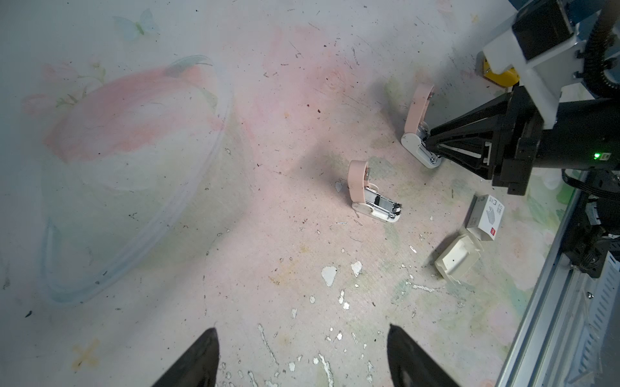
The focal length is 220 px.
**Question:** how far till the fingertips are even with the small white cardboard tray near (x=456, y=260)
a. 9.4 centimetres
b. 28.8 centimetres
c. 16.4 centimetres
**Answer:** c

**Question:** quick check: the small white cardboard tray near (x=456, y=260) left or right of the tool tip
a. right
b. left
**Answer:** a

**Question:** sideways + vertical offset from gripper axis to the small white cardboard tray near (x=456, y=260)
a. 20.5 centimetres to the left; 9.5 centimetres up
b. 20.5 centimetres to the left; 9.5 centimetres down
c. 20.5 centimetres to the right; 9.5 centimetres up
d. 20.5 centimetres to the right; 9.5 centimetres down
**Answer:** d

